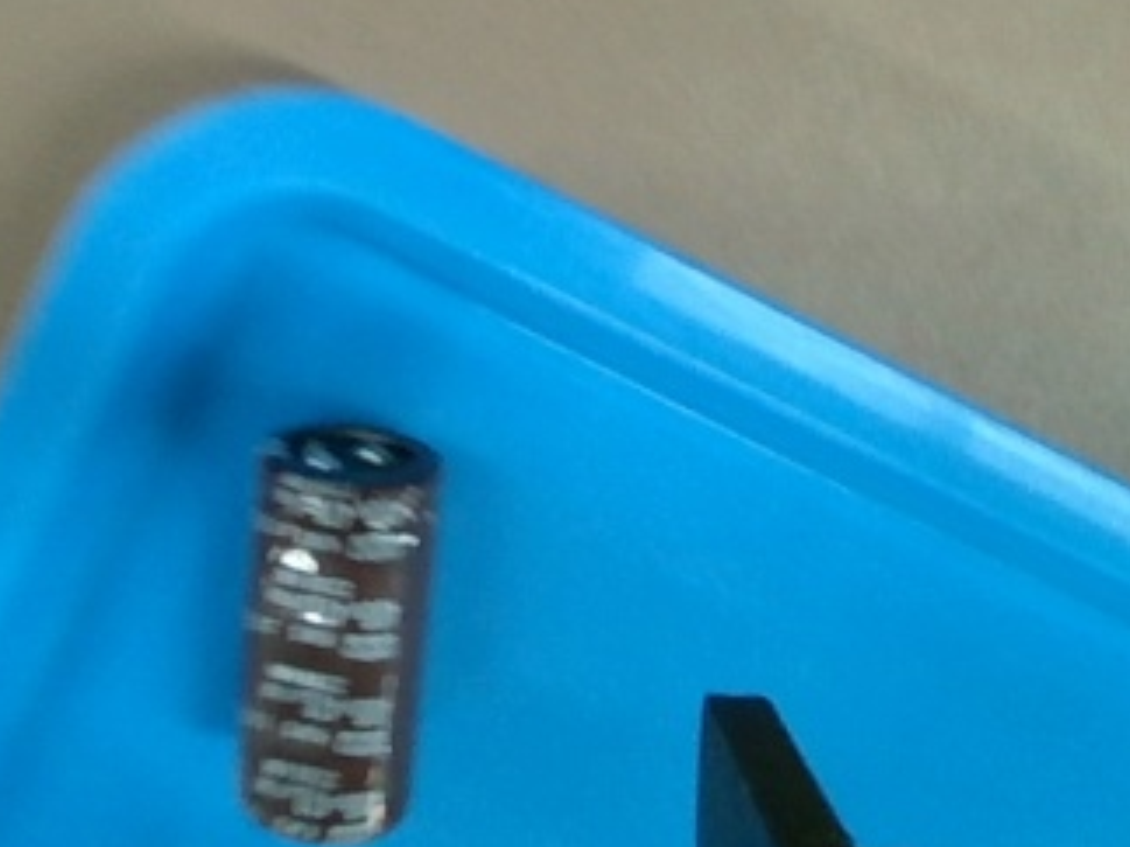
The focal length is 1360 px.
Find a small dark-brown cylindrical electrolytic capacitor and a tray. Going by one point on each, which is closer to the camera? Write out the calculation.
Small dark-brown cylindrical electrolytic capacitor: pixel (348, 495), depth: about 20.3 cm
Tray: pixel (1047, 687), depth: about 23.8 cm
Comparison: 20.3 < 23.8
Closer to the camera: small dark-brown cylindrical electrolytic capacitor
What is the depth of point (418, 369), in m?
0.226
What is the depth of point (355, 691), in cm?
20.8
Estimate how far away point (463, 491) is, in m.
0.230
